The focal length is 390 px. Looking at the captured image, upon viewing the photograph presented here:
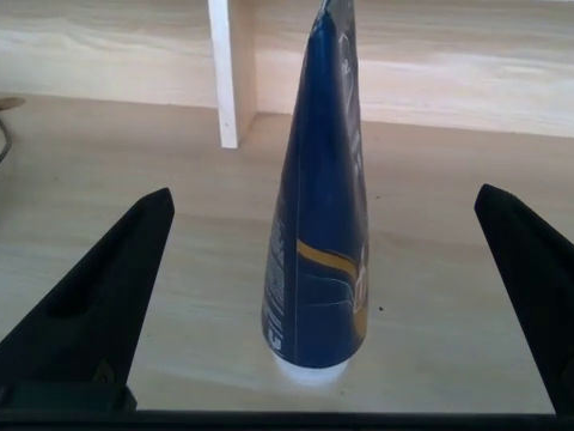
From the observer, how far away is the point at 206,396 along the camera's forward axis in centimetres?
21.9

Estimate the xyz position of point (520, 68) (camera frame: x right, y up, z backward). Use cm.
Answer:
(24.9, 15.6, -40.6)

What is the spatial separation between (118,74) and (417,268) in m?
0.453

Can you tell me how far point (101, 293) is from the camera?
8.1 centimetres

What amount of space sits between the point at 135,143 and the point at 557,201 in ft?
1.450

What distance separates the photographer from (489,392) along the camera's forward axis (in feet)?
0.730

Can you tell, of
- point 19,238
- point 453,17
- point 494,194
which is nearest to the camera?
point 494,194

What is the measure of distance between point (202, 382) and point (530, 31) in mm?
436

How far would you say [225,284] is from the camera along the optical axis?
283 mm

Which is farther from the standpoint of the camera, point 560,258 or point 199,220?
point 199,220

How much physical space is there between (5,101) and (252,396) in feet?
1.832

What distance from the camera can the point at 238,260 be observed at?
30.2 centimetres

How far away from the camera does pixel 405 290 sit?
278mm

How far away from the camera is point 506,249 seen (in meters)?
0.105

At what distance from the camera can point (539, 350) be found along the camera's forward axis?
0.293ft

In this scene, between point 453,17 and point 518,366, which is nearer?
point 518,366

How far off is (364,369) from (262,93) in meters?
0.358

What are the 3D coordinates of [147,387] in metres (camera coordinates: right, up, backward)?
(-0.080, -0.098, -0.224)

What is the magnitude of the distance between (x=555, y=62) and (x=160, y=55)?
1.476ft

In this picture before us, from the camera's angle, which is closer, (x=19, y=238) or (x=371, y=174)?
(x=19, y=238)

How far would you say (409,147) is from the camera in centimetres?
43.1

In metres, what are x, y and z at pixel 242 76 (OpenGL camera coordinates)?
(-0.049, 0.150, -0.422)

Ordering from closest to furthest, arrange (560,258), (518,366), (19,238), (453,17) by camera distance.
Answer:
1. (560,258)
2. (518,366)
3. (19,238)
4. (453,17)
